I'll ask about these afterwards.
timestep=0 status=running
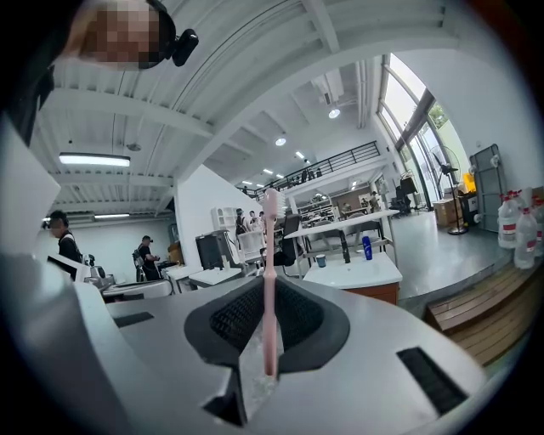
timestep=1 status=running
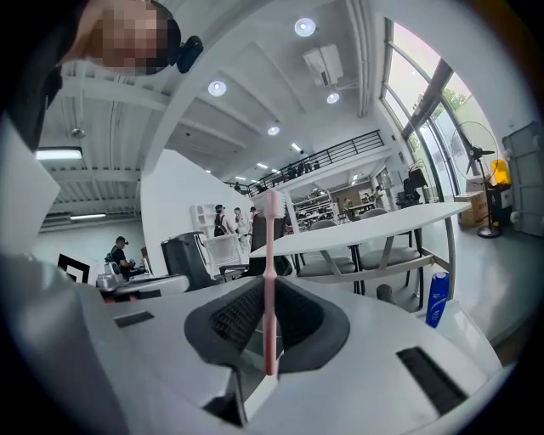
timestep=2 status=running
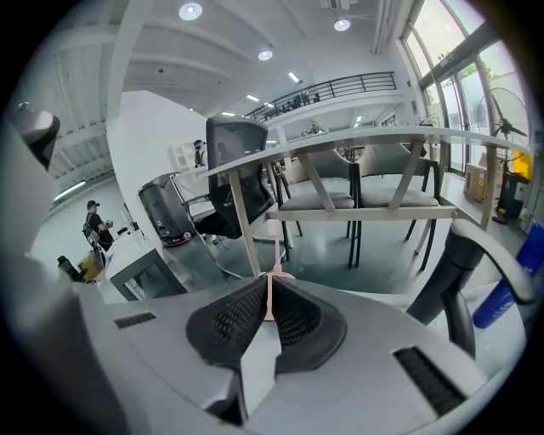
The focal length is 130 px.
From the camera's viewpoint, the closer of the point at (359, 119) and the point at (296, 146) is the point at (296, 146).
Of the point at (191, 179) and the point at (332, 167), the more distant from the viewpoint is the point at (191, 179).
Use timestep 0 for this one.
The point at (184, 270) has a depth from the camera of 1.95 metres.
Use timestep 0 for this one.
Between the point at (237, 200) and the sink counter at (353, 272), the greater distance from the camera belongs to the point at (237, 200).
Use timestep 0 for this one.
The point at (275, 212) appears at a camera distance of 0.11 metres.
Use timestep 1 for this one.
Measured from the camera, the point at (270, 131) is 5.06 metres away.
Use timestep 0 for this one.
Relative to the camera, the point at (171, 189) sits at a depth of 2.65 metres.
